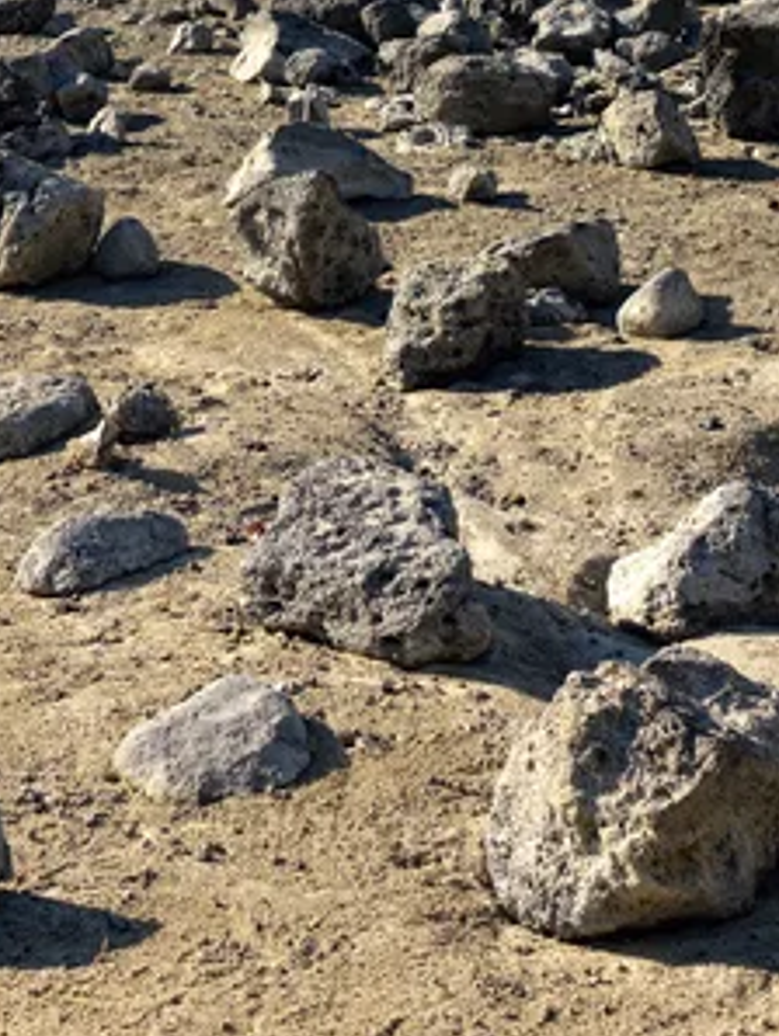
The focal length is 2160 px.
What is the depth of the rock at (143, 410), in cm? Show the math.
Endpoints: (107, 417), (179, 417)
Real size ~ 21.3 cm
Size in pixels = 179 - 107 = 72 px
Distance from the camera = focal length * real size / size in pixels = 2160 * 21.3 / 72 = 639.0 cm
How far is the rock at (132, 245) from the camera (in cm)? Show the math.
Endpoints: (92, 261), (163, 261)
Real size ~ 26.8 cm
Size in pixels = 163 - 92 = 71 px
Distance from the camera = focal length * real size / size in pixels = 2160 * 26.8 / 71 = 815.3 cm
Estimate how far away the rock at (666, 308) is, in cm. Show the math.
Endpoints: (617, 311), (706, 311)
Real size ~ 28.9 cm
Size in pixels = 706 - 617 = 89 px
Distance from the camera = focal length * real size / size in pixels = 2160 * 28.9 / 89 = 701.4 cm
